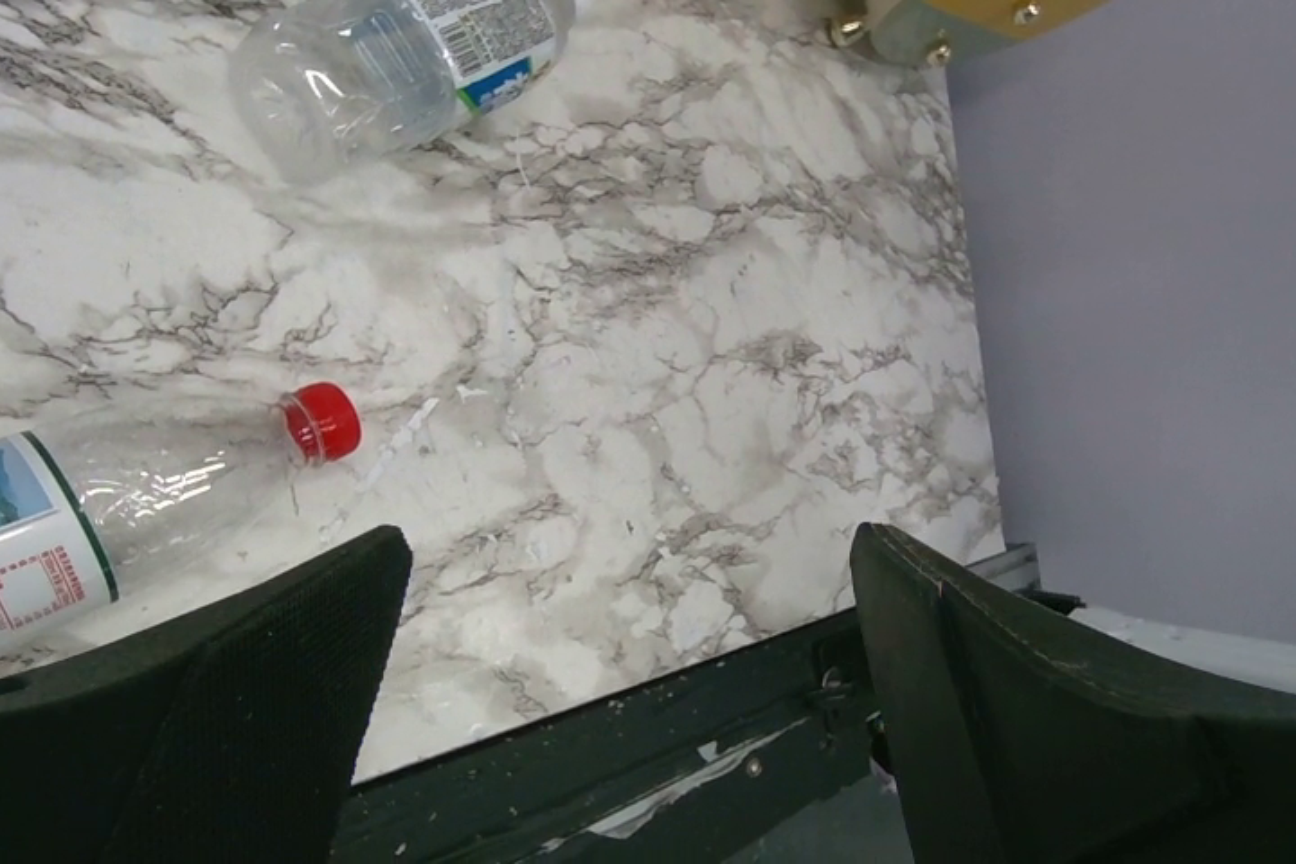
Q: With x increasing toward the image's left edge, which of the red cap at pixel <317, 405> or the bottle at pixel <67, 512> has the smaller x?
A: The red cap.
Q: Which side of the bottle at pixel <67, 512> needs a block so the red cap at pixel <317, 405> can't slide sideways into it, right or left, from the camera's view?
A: Right.
